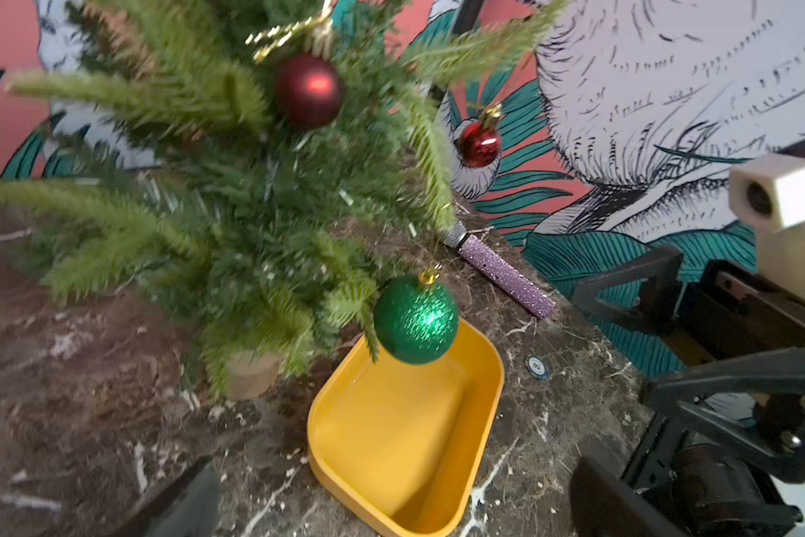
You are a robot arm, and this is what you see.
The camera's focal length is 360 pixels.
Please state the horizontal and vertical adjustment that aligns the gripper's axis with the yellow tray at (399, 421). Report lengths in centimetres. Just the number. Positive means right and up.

+0.8, -24.4

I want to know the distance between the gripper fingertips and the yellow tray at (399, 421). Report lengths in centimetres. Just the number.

34.0

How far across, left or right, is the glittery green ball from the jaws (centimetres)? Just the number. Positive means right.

+1.5

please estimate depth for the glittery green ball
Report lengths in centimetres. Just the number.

22.1

